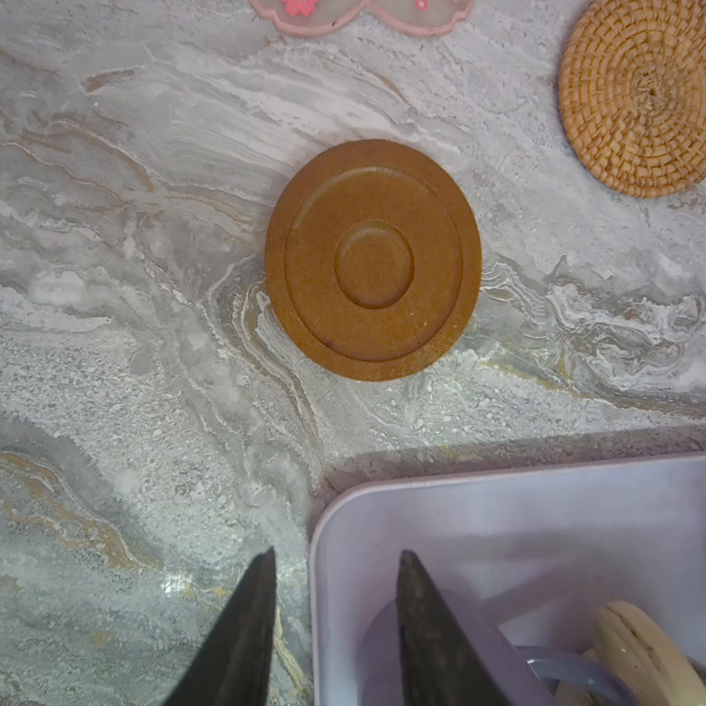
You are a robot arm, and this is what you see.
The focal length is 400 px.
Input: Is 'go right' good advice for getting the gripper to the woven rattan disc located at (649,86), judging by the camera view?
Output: yes
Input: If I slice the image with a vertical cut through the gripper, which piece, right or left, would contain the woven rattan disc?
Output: right
